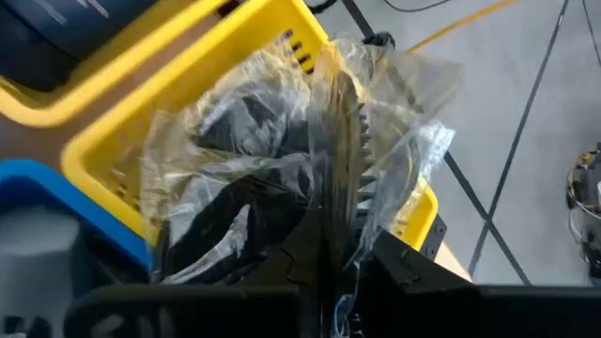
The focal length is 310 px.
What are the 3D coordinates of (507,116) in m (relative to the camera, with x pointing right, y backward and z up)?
(1.536, -2.248, 0.402)

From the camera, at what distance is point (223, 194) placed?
10.4 centimetres

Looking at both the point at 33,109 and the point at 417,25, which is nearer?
the point at 33,109

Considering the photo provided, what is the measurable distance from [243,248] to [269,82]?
0.221ft

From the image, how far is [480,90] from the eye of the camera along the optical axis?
2.028 m

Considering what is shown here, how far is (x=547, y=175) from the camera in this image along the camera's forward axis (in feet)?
8.633

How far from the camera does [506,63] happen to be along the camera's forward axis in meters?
2.276

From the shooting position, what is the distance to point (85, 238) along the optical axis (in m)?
0.090

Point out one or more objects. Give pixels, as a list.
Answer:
- crumpled clear packet (272, 161)

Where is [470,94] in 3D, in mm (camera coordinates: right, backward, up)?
(1096, -1955, 495)

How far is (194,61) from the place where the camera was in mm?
105

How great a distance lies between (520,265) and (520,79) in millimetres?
1455

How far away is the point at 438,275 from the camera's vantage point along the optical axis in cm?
6.1

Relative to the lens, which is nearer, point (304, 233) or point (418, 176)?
point (304, 233)

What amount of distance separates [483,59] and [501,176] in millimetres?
829

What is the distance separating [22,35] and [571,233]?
3941mm

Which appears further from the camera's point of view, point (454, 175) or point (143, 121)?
point (454, 175)

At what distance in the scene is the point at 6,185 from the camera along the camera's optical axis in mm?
77
